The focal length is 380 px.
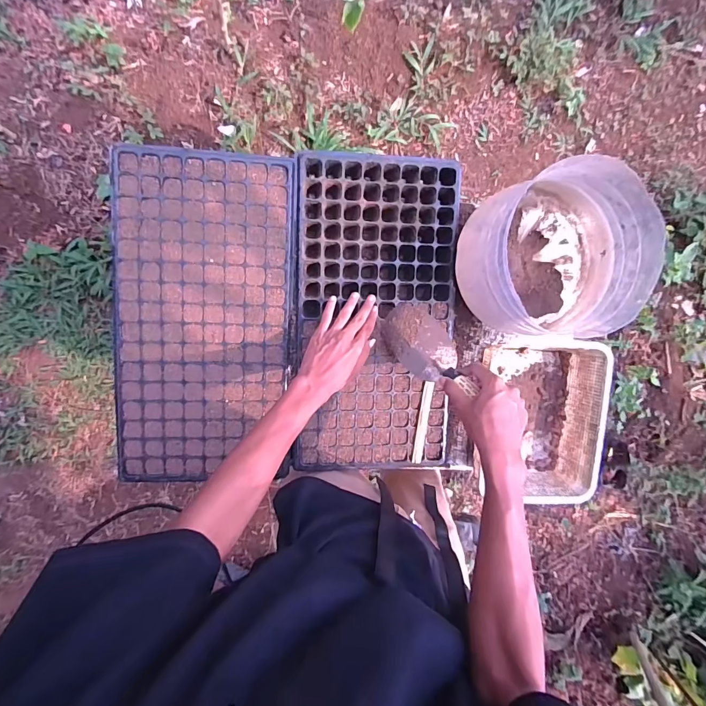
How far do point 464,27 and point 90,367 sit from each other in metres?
1.704

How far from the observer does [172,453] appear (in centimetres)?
62.9

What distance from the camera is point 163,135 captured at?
115.8 centimetres

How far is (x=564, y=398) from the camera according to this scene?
0.758 meters

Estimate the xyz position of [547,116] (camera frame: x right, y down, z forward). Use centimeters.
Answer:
(72.4, -88.6, 139.9)

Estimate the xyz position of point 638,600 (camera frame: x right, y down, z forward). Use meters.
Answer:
(1.251, 1.084, 1.756)

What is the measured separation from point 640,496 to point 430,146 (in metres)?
1.702

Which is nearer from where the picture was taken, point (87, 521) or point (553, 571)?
point (87, 521)

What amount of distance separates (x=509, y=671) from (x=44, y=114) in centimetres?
164.5

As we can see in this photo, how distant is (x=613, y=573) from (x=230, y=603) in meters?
2.045

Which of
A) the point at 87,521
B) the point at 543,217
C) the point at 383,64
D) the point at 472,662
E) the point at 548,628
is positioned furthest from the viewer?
the point at 548,628

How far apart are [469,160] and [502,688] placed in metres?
1.474

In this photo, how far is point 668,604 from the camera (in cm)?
175.1

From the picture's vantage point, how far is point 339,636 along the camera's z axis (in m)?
0.317

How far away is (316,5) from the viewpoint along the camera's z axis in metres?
1.207

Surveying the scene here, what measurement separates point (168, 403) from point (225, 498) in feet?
0.919

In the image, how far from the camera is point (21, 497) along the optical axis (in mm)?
1373

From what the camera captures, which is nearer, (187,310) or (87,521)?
(187,310)

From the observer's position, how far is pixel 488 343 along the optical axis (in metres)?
0.727

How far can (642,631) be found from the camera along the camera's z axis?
5.574 ft

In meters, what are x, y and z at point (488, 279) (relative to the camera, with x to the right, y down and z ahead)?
(0.197, -0.110, 0.559)

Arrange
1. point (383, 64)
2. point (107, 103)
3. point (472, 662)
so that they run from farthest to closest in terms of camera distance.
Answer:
point (383, 64)
point (107, 103)
point (472, 662)

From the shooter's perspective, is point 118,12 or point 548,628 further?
point 548,628
